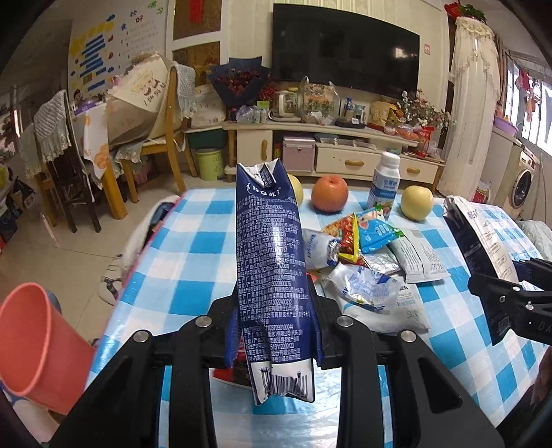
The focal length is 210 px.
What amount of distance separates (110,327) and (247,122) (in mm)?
1347

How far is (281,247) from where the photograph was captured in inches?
3.55

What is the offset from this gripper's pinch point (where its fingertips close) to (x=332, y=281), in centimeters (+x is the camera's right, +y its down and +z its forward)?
(6.7, 3.1, 11.8)

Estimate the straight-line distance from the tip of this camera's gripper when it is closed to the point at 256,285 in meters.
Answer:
0.048

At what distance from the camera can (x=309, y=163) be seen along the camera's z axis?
4.584 ft

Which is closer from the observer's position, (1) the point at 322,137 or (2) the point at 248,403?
(2) the point at 248,403

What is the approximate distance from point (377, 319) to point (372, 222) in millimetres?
179

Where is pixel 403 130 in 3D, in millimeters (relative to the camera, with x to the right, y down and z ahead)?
(956, -743, 1283)

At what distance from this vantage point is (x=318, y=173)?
1.455 metres

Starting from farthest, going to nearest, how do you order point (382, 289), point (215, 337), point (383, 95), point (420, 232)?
point (383, 95) → point (420, 232) → point (382, 289) → point (215, 337)

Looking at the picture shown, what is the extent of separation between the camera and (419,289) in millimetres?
262

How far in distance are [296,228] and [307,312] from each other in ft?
0.127

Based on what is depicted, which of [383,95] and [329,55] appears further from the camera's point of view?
[383,95]

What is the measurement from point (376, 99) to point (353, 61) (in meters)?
0.374

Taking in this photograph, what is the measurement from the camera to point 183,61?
1181mm

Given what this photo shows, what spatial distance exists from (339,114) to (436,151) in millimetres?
860

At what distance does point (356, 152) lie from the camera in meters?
1.353

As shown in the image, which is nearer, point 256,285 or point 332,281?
point 256,285

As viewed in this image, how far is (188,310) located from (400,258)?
0.317m

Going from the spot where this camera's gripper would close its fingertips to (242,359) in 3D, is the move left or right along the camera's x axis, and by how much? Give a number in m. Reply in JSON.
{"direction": "left", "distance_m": 0.034}

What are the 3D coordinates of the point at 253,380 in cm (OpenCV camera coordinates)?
(-1.0, 6.1, 6.9)

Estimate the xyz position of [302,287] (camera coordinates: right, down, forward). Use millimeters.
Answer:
(10, 25, 86)

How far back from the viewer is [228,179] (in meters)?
1.528

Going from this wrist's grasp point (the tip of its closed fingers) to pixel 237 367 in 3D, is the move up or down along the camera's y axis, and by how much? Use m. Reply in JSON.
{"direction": "down", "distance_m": 0.098}

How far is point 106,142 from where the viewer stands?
2.882ft

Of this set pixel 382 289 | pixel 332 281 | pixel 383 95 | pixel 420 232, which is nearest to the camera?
pixel 382 289

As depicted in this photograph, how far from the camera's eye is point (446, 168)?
53.00 inches
